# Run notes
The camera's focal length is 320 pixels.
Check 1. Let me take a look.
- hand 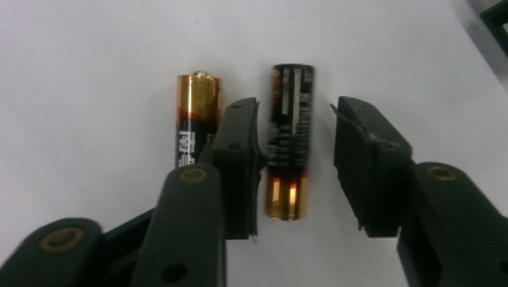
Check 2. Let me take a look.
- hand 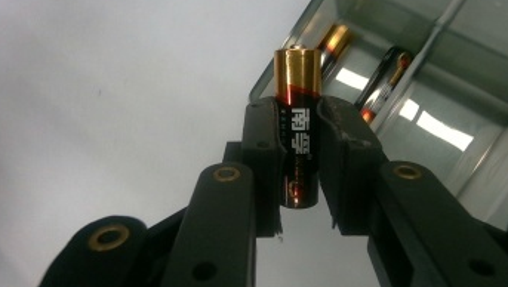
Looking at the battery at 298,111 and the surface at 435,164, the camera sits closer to the battery at 298,111.
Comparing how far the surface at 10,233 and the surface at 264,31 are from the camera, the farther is the surface at 10,233.
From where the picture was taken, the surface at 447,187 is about 14.5cm away.
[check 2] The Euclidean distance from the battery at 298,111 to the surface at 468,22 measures 11.7cm.
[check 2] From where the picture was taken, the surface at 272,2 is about 18.1cm away.
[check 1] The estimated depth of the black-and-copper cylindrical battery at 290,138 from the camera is 10.1cm.
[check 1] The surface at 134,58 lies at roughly 11.1cm from the camera.
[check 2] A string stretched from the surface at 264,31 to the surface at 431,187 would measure 14.0cm.
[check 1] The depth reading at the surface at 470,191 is 6.4cm.
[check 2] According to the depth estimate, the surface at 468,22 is 14.7cm from the camera.
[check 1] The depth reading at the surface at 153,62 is 11.1cm.
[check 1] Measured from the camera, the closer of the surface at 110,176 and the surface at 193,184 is the surface at 193,184.
